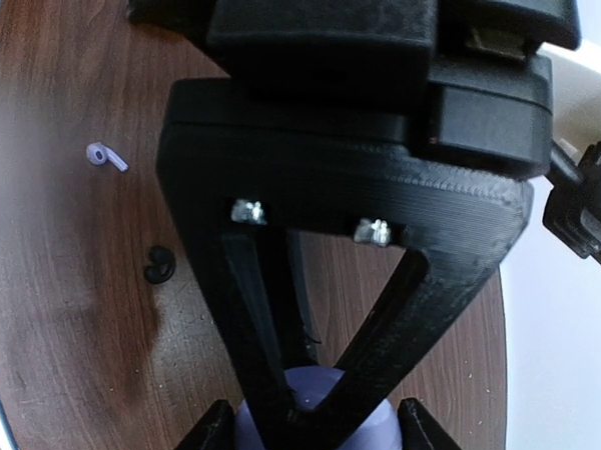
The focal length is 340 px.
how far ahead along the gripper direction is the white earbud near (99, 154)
About 140 millimetres
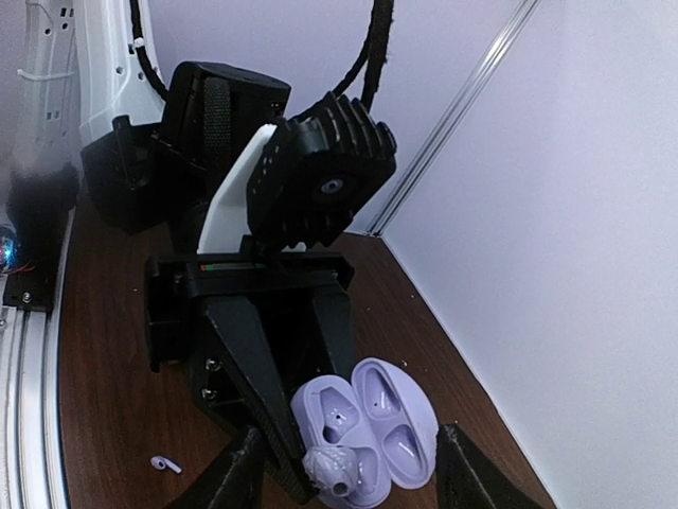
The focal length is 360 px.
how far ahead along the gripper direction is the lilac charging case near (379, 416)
About 19 millimetres
